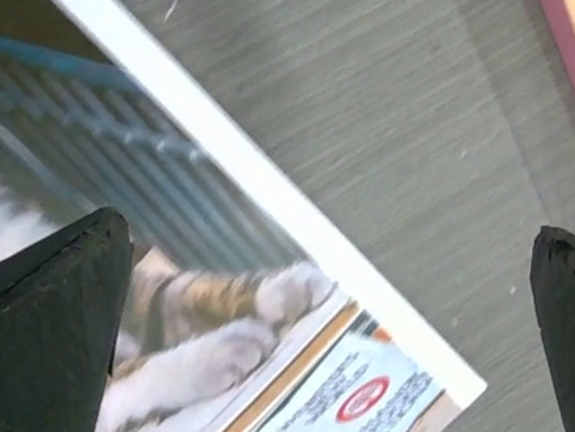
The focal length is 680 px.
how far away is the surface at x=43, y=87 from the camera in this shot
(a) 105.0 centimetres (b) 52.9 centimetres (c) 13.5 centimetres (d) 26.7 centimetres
d
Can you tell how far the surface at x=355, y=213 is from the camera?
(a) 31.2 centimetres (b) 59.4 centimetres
a
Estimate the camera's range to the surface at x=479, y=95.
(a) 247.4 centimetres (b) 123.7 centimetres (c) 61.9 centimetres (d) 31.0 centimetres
d
